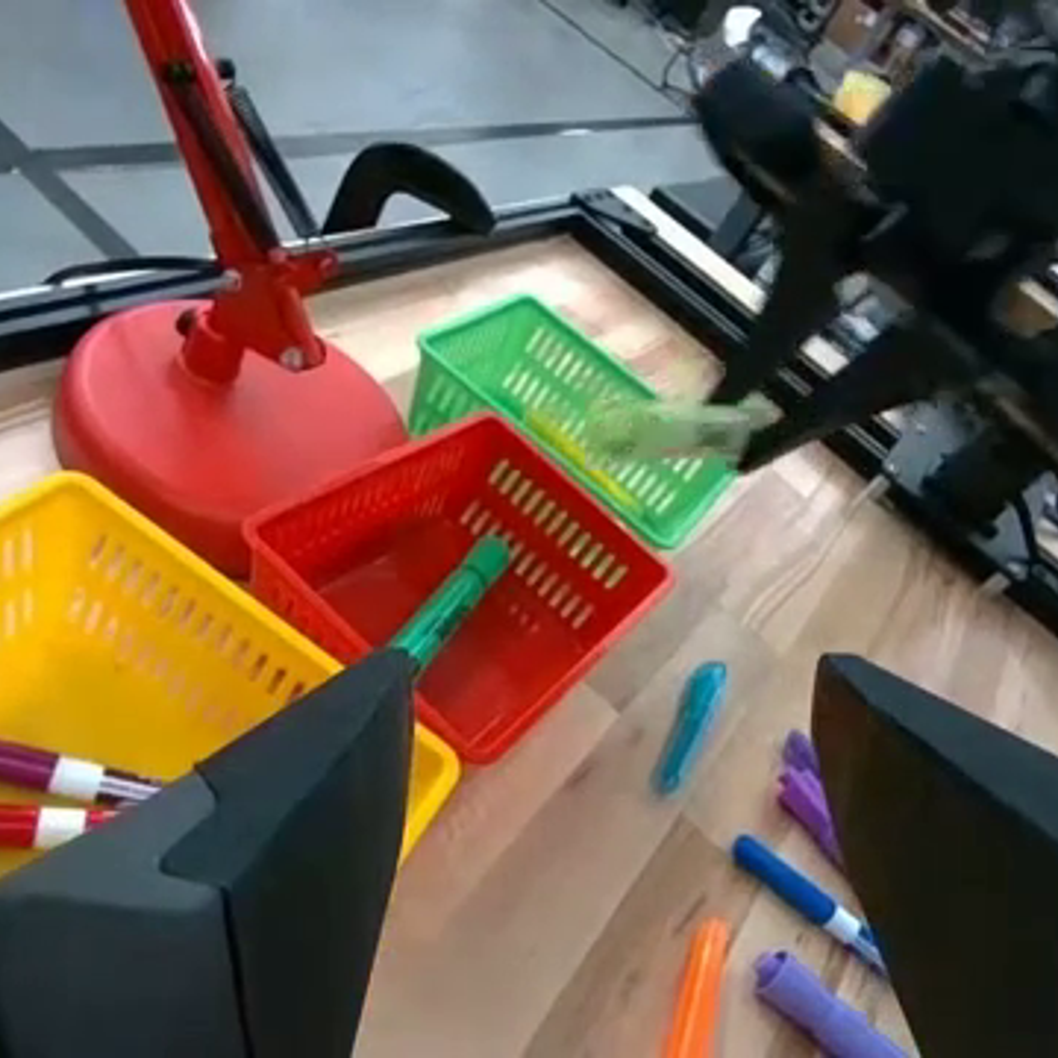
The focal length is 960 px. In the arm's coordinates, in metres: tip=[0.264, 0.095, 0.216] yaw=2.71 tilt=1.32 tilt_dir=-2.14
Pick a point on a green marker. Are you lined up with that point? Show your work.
Green marker: pixel (445, 606)
Where the gripper would land, going straight down: below the picture
Offset right in the picture ≈ 0.035 m
Offset up in the picture ≈ 0.218 m
Picture right, in the arm's axes = (cos(yaw), sin(yaw)) = (cos(2.71), sin(2.71)) = (-0.908, 0.418)
Picture up, in the arm's axes = (-sin(yaw), cos(yaw)) = (-0.418, -0.908)
Move = offset right × picture right + offset up × picture up = 0.035 × (-0.908, 0.418) + 0.218 × (-0.418, -0.908) = (-0.123, -0.183) m
New position = tip + move = (0.264, 0.095) + (-0.123, -0.183) = (0.141, -0.088) m
Length of the move = √((-0.123)² + (-0.183)²) = 0.220 m
Lined up (within 0.02 m)? 0.220 ≥ 0.02, so no
